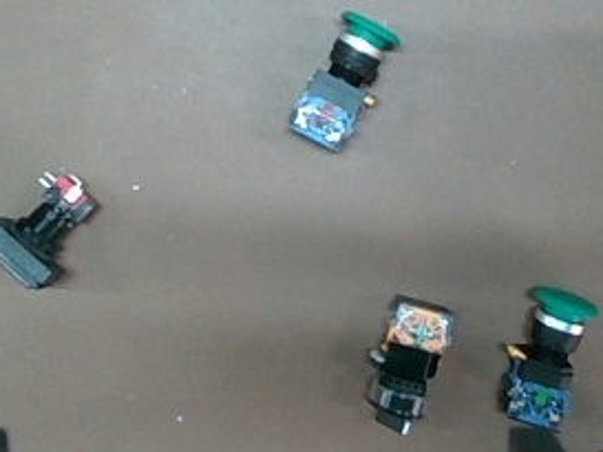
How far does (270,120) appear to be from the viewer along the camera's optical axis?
0.517 meters

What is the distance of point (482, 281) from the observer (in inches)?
20.70

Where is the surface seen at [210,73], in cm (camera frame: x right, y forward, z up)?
(-5.5, 51.5, 9.3)

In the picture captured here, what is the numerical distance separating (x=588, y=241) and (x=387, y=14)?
0.606 ft

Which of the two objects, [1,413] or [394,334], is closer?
[394,334]

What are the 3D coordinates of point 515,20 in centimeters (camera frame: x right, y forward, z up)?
(13.0, 50.6, 12.4)

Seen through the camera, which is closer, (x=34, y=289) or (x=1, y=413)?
(x=34, y=289)

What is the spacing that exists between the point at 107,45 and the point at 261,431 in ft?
0.837

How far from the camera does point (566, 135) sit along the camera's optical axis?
0.514 m

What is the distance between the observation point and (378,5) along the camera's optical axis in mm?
507

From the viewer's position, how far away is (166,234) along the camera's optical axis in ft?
1.730

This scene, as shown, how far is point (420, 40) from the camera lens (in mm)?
509

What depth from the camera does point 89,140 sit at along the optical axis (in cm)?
52.1

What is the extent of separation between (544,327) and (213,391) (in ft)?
0.667

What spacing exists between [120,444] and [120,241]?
12.6 centimetres

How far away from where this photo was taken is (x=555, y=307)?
50.0 centimetres

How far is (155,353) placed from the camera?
0.536 metres

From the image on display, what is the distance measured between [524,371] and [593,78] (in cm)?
18.0

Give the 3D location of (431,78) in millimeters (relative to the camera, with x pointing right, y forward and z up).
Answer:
(79, 512, 90)

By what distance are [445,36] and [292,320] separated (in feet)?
0.645
